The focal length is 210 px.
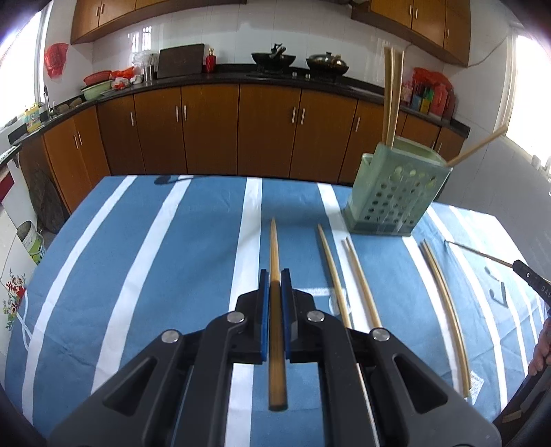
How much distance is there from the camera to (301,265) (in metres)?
0.255

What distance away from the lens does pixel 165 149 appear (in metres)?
1.320

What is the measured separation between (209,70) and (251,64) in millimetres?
351

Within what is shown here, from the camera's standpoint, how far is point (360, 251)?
0.924ft

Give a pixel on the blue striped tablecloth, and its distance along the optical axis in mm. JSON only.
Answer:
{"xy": [138, 275], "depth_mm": 211}

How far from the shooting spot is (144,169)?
1.418 meters

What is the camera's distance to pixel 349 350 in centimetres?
5.8

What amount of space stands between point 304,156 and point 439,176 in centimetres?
127.0

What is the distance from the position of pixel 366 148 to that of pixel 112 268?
5.198 ft

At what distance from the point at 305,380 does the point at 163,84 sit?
1554mm

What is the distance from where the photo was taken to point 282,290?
10.1 cm

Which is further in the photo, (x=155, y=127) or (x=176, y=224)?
(x=155, y=127)

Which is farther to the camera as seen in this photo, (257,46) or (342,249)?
(257,46)

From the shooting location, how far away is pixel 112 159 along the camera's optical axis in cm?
131.3

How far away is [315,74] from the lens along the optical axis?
1.238 meters

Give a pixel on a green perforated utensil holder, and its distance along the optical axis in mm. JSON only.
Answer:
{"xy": [396, 193], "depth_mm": 255}

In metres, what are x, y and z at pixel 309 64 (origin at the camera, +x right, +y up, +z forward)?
(0.251, 1.158, 1.197)

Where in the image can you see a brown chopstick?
[274, 251]

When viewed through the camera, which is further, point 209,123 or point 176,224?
point 209,123

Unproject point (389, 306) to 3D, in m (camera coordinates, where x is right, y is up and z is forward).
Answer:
(0.139, -0.100, 0.217)
